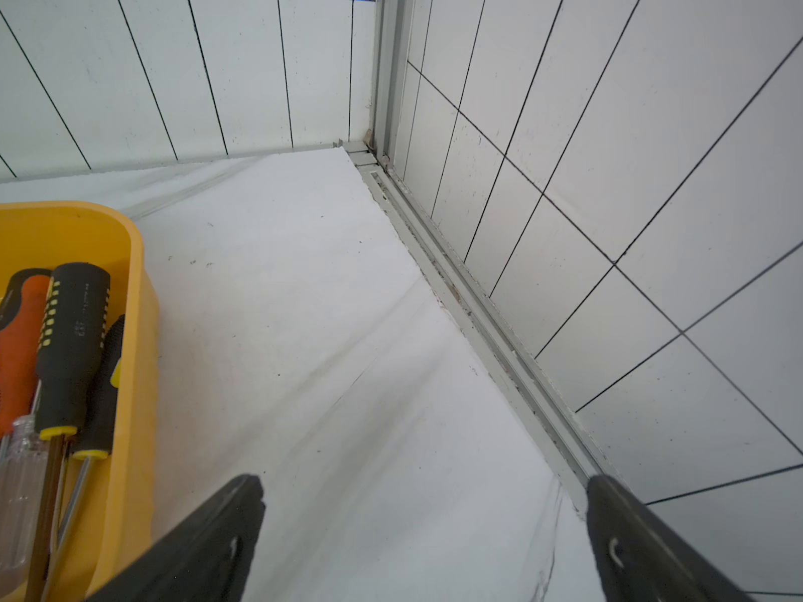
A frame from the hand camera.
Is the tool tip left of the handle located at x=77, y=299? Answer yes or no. No
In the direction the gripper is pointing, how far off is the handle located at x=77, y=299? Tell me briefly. The handle located at x=77, y=299: 11.0 cm.
